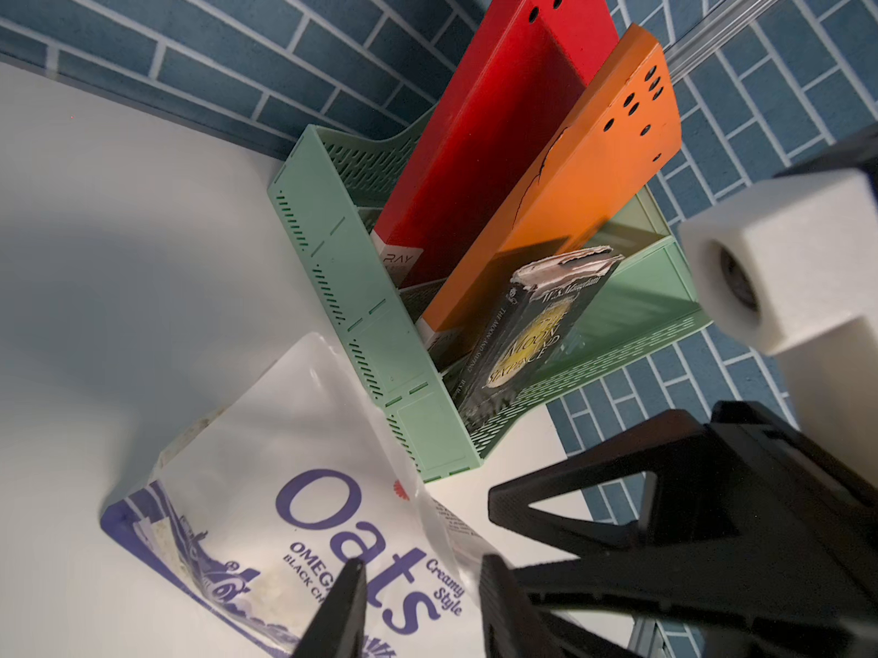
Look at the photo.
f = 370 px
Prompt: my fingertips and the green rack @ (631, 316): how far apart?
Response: 44.2 centimetres

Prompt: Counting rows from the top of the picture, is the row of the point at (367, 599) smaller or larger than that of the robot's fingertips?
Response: larger

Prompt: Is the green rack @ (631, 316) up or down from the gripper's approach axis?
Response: down

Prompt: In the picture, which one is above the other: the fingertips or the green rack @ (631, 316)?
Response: the green rack @ (631, 316)

